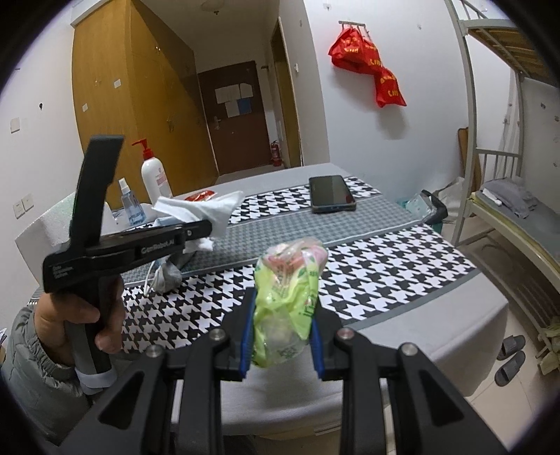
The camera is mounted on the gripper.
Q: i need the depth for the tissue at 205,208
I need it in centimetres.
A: It's about 22.8 cm away.
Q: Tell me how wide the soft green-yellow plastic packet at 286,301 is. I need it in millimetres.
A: It's about 29 mm across.
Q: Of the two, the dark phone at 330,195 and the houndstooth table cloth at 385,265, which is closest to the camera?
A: Pretty sure it's the houndstooth table cloth.
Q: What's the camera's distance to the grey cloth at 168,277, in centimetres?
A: The grey cloth at 168,277 sits about 24.0 cm away.
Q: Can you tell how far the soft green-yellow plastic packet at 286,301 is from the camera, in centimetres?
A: Approximately 9.7 cm.
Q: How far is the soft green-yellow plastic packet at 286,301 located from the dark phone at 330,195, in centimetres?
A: Close to 31.7 cm.
